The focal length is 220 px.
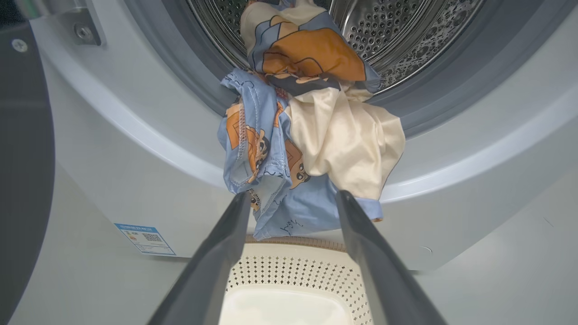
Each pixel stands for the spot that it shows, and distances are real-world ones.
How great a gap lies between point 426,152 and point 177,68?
247mm

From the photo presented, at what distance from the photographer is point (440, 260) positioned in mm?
394

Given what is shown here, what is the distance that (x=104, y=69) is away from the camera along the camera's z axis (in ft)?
0.57

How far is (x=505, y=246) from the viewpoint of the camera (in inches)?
20.47

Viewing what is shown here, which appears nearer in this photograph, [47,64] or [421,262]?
[47,64]

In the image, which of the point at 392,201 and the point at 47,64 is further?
the point at 392,201

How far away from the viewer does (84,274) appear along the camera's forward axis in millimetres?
407

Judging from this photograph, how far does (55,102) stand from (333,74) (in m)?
0.25

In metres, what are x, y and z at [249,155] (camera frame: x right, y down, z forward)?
(-0.032, -0.002, 0.188)

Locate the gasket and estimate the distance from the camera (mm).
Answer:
(181, 54), 167 mm

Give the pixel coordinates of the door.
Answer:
(22, 158)

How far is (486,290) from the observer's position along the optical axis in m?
0.44

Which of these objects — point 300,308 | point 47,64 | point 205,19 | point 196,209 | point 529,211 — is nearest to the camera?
point 47,64

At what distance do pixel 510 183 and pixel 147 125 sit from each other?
384 mm

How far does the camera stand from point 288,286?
0.40m

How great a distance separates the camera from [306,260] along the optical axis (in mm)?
356

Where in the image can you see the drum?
(397, 27)

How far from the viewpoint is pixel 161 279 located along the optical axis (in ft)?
1.36

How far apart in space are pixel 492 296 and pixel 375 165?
0.50 m

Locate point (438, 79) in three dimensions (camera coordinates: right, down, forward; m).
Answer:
(0.154, -0.080, 0.222)
